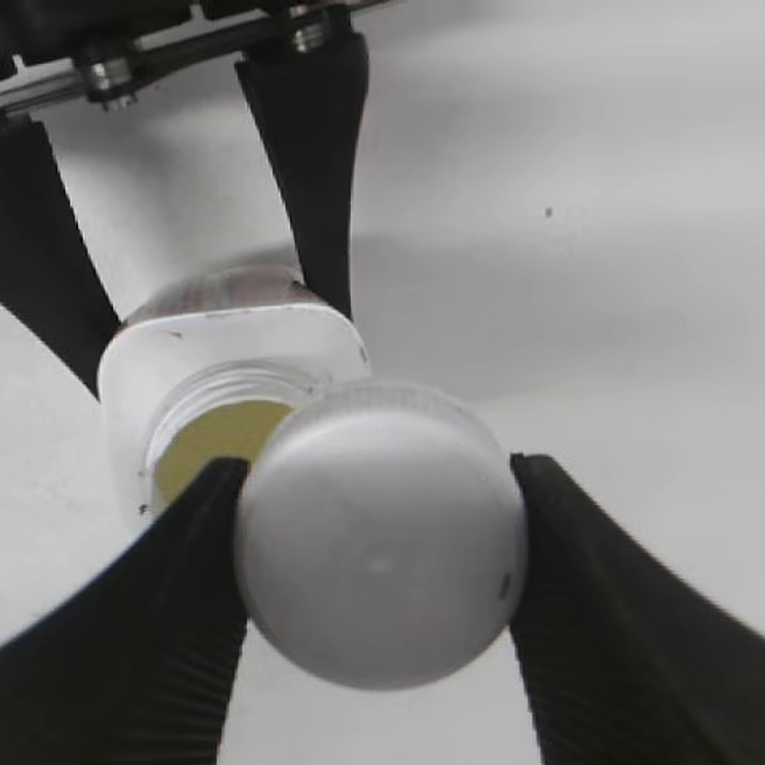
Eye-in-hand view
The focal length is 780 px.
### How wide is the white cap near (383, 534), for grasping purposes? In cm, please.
3.9 cm.

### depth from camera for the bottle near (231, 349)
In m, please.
0.161 m.

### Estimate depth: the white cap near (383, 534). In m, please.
0.105 m.

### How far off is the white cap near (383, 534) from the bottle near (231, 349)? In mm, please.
69 mm.

